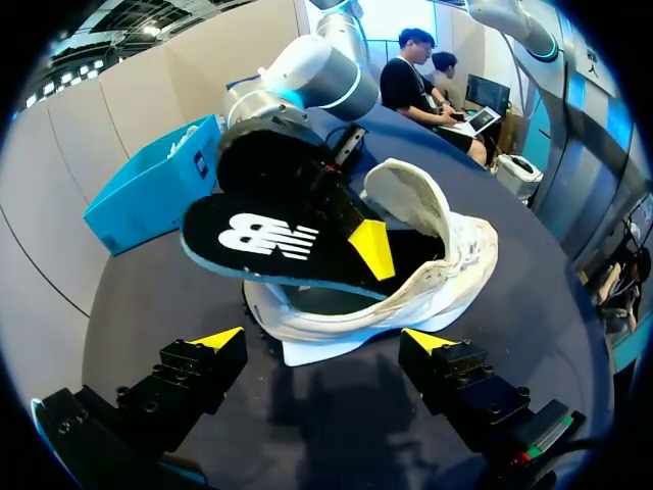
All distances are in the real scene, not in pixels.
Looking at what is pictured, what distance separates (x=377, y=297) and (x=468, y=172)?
0.442 metres

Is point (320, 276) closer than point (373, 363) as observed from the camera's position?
Yes

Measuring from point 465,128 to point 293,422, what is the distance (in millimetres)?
1608

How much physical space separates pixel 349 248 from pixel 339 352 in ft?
0.355

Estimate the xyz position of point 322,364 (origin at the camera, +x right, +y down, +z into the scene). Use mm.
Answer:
(-1, 113, 191)

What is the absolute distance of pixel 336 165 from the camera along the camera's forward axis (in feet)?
0.546

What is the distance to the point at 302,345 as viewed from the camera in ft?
0.573

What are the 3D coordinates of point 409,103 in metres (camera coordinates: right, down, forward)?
(0.517, -0.888, 1.012)

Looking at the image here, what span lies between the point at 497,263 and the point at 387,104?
128.8cm

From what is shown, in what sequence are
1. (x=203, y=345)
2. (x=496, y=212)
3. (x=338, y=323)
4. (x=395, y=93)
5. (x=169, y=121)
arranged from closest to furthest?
1. (x=203, y=345)
2. (x=338, y=323)
3. (x=496, y=212)
4. (x=395, y=93)
5. (x=169, y=121)

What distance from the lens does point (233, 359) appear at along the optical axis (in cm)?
8.8

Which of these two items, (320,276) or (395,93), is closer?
(320,276)

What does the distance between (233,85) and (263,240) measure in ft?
5.263

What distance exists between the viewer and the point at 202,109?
1.776m

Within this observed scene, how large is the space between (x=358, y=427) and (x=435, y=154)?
55.1cm

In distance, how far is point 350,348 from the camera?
0.625ft

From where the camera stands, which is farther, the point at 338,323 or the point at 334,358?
the point at 334,358

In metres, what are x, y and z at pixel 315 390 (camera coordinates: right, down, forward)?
(-0.008, 0.134, 0.174)

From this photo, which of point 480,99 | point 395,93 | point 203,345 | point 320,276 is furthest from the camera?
point 480,99

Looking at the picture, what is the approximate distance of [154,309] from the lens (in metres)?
0.244

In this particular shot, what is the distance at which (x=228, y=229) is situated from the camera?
0.332 feet

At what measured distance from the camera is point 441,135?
1016 mm

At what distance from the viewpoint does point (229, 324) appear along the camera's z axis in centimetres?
22.7
